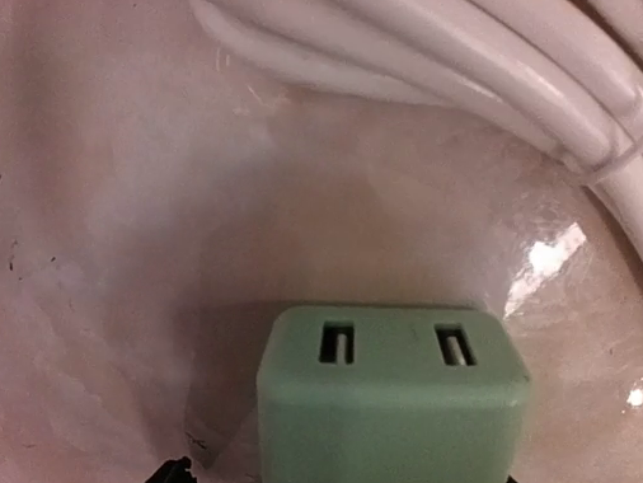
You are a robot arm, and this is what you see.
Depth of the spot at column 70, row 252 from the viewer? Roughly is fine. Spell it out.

eight centimetres

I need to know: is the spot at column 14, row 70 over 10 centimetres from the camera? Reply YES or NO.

NO

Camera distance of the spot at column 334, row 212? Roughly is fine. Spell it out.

seven centimetres

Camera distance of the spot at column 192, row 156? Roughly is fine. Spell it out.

seven centimetres

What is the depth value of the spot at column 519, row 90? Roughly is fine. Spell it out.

four centimetres

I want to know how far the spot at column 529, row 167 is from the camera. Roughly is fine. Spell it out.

seven centimetres

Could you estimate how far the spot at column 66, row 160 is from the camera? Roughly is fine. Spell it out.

seven centimetres

